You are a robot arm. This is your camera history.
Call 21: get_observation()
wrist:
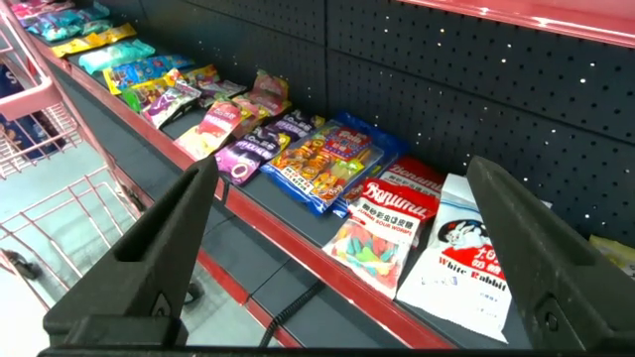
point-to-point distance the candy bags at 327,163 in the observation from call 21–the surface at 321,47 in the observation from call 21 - 25.3 cm
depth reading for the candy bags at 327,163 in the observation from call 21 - 60.7 cm
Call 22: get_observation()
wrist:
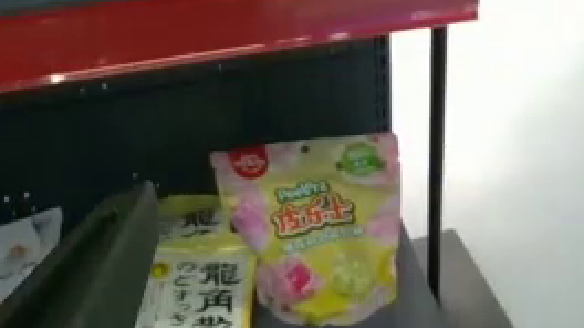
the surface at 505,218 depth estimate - 163.0 cm
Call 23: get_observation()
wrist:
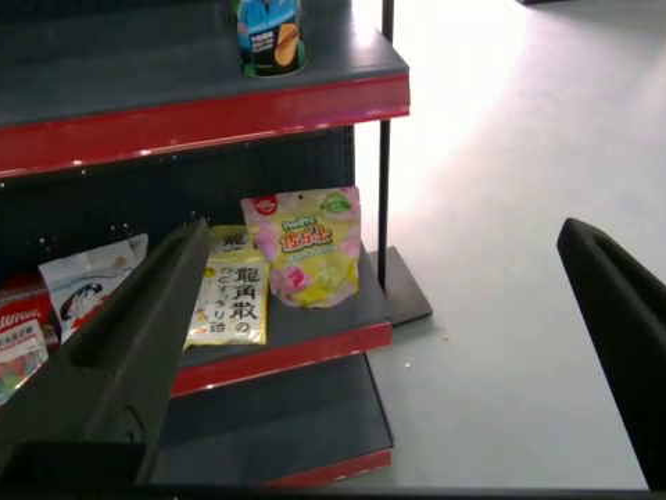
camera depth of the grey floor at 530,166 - 196.4 cm
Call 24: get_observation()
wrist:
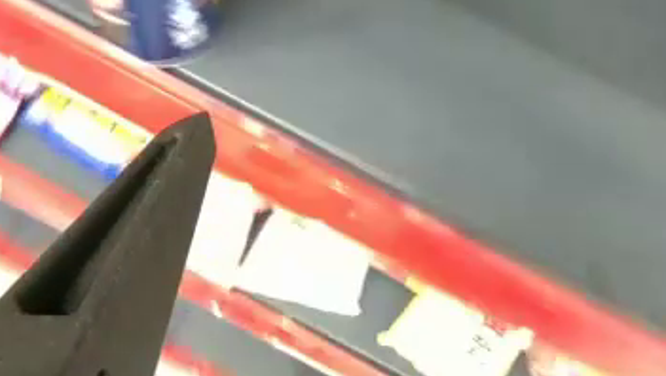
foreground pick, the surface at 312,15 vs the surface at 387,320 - The surface at 312,15
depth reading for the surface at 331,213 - 35.1 cm
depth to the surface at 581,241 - 33.2 cm
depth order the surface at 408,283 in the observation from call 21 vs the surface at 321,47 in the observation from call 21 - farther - The surface at 321,47 in the observation from call 21
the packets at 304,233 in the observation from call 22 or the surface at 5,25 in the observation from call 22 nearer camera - The surface at 5,25 in the observation from call 22
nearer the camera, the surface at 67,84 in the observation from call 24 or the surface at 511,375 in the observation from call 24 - The surface at 67,84 in the observation from call 24
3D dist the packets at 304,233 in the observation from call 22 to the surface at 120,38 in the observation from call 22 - 32.0 cm
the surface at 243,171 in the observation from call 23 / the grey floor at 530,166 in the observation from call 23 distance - 153.6 cm
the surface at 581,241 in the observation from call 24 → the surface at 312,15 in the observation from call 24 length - 21.3 cm
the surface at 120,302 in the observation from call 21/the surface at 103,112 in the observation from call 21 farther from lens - The surface at 103,112 in the observation from call 21
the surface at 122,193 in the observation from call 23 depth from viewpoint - 81.6 cm
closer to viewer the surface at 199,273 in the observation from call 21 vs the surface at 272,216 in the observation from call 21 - The surface at 272,216 in the observation from call 21
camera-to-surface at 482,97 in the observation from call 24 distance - 37.5 cm
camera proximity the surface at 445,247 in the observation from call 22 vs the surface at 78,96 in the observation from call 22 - The surface at 78,96 in the observation from call 22
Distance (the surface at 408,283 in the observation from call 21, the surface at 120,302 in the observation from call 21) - 43.8 cm
